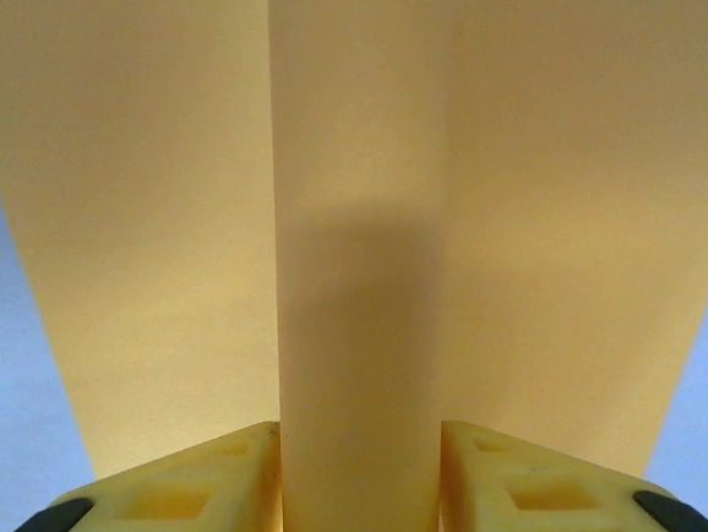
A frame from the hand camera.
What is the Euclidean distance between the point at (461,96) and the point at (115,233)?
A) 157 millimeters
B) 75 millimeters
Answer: B)
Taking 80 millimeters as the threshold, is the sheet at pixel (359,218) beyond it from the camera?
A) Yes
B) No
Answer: B)
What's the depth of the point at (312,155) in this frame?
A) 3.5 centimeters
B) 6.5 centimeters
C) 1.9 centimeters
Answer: B)
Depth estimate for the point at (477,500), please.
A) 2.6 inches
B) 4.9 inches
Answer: A)
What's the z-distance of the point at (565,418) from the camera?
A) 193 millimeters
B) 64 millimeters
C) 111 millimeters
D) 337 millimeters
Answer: C)
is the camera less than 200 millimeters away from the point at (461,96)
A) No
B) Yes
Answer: B)
